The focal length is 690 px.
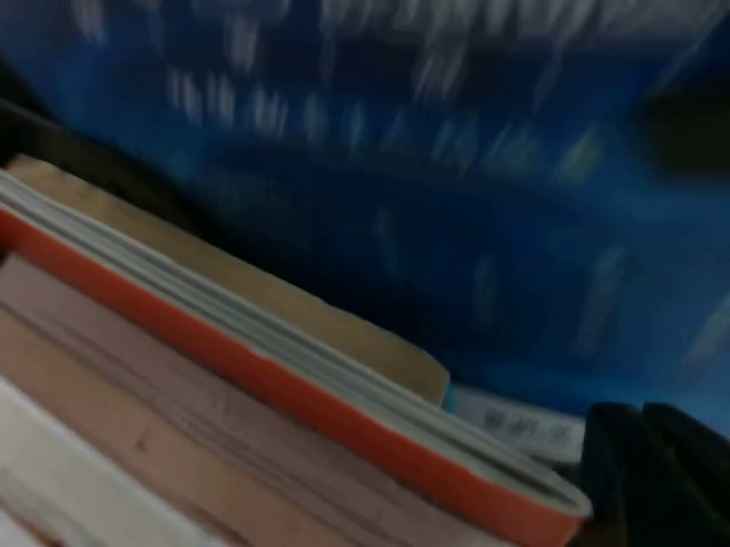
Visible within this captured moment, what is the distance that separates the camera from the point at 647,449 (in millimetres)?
95

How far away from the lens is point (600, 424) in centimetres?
10.5

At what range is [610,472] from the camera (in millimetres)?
95

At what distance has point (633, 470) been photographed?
0.293ft

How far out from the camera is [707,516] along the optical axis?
0.08m

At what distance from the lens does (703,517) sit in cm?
7.8

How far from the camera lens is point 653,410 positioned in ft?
0.36
